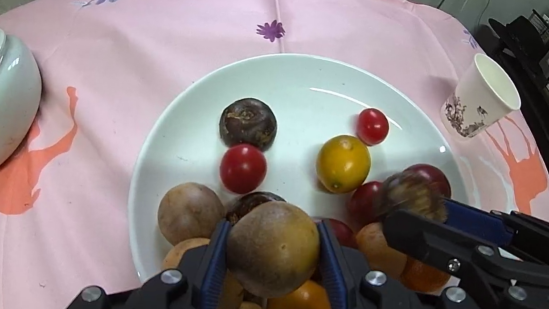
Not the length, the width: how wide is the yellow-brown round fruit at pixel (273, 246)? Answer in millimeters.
Around 39 millimeters across.
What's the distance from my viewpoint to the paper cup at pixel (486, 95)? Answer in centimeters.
That's 19.8 centimeters.
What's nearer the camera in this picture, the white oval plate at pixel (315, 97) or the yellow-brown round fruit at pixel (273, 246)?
The yellow-brown round fruit.
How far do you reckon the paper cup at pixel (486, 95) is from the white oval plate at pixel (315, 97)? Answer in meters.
Around 0.170 meters, point to point.
